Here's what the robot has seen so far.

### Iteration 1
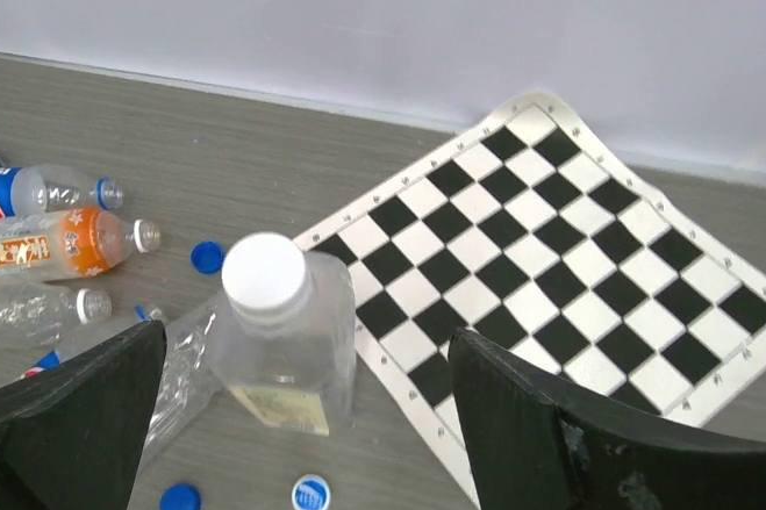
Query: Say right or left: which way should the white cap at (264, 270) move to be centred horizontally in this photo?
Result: right
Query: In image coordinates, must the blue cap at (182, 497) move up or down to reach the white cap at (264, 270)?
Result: up
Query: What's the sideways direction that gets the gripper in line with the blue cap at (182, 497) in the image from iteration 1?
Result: left

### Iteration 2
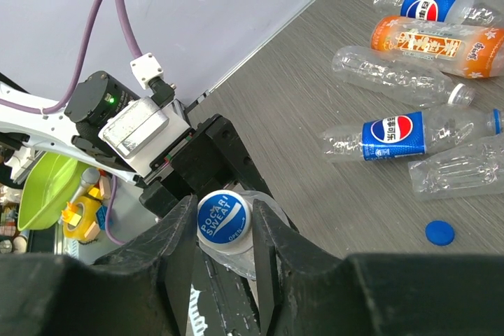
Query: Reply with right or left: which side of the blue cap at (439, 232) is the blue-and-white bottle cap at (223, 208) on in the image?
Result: left
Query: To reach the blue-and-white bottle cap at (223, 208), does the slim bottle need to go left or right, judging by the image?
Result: left
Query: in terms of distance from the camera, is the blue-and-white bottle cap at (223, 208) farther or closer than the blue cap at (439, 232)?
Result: closer
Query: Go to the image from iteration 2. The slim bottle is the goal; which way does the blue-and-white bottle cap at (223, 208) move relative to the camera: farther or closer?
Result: farther
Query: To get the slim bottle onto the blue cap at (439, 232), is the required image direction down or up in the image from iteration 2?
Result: down
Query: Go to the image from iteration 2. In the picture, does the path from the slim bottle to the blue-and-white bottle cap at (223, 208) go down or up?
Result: down
